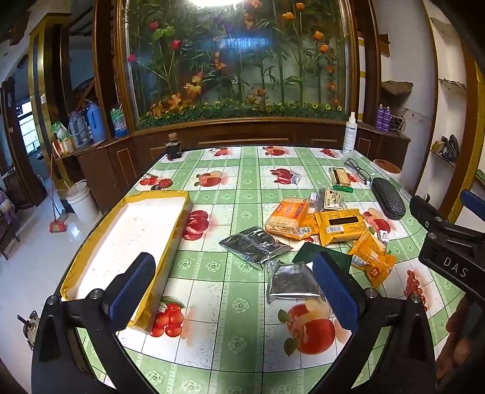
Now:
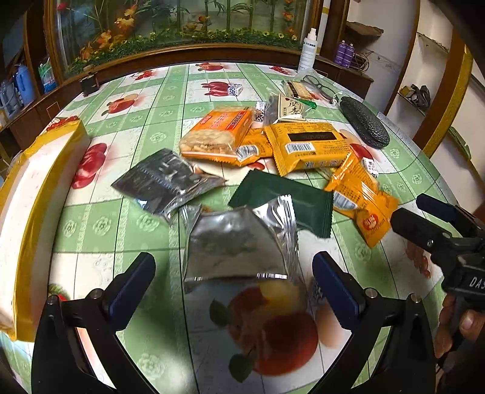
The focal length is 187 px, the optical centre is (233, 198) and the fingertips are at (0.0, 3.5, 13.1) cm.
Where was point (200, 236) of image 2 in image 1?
[279, 275]
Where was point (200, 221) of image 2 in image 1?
[279, 268]
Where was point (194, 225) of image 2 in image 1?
[275, 270]
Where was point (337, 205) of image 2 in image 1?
[354, 263]
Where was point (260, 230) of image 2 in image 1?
[309, 274]
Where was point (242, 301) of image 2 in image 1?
[295, 310]
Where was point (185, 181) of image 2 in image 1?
[271, 247]
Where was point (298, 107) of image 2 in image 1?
[337, 198]
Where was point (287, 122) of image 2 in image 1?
[329, 210]
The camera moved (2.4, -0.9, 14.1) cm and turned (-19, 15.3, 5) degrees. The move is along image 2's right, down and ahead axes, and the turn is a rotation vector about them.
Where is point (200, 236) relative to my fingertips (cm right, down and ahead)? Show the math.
Match in image 1: (279, 275)
Lens distortion: too large to triangulate
Depth ≈ 13.0 cm
Right of the camera = (x - centre x) · depth / focal length = (200 - 233) · 13.0 / 187 = -2.3 cm
Down from the camera = (y - centre y) · depth / focal length = (236 - 198) · 13.0 / 187 = 2.6 cm
From the fingertips = (right, down, depth) - fingertips = (-2.3, 2.6, 13.0) - (0.0, 3.5, 13.1) = (-2.3, -0.9, -0.1) cm
Would the fingertips close on that exact spot? maybe
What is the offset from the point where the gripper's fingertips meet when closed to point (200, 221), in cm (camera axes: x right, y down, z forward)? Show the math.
Match in image 1: (279, 268)
Lens distortion: too large to triangulate
Depth ≈ 13.7 cm
Right of the camera = (x - centre x) · depth / focal length = (200 - 233) · 13.7 / 187 = -2.4 cm
Down from the camera = (y - centre y) · depth / focal length = (221 - 198) · 13.7 / 187 = 1.7 cm
From the fingertips = (right, down, depth) - fingertips = (-2.4, 1.7, 13.7) - (0.0, 3.5, 13.1) = (-2.4, -1.8, 0.6) cm
Would the fingertips close on that exact spot? maybe
